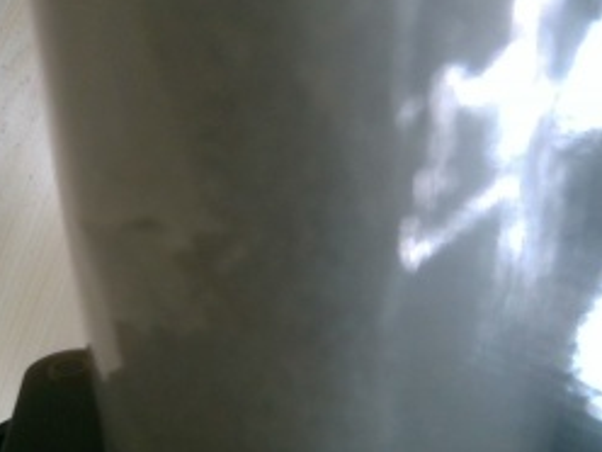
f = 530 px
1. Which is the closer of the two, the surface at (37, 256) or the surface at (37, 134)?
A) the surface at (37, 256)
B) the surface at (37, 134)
B)
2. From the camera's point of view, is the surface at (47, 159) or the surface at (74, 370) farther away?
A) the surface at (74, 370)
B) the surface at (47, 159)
B)
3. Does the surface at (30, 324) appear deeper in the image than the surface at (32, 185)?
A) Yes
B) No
A)
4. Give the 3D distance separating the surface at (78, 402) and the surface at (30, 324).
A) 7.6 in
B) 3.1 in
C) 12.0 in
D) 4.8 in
C)
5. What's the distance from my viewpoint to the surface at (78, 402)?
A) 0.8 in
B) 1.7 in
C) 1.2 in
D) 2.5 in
D)
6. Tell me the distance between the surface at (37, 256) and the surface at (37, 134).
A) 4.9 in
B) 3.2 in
B)
